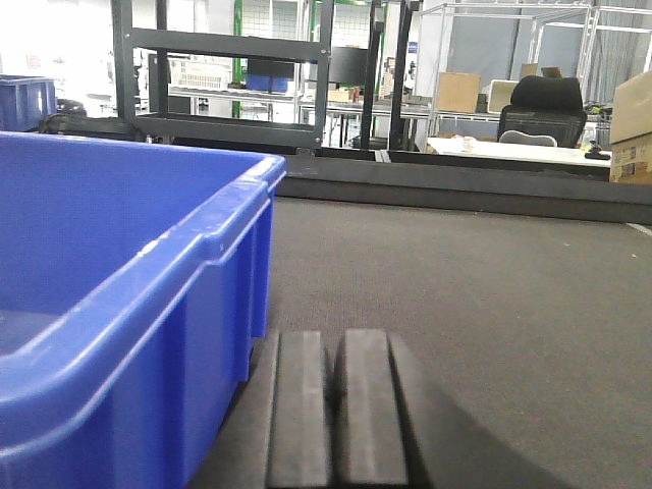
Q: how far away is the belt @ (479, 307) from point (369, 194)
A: It's about 48.2 cm.
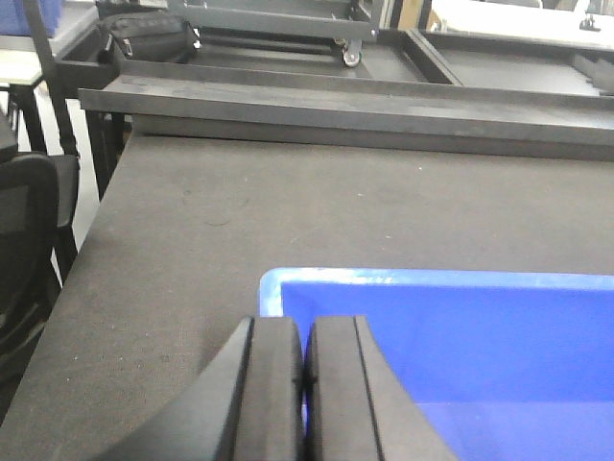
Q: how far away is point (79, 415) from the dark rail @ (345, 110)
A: It's about 66.4 cm.
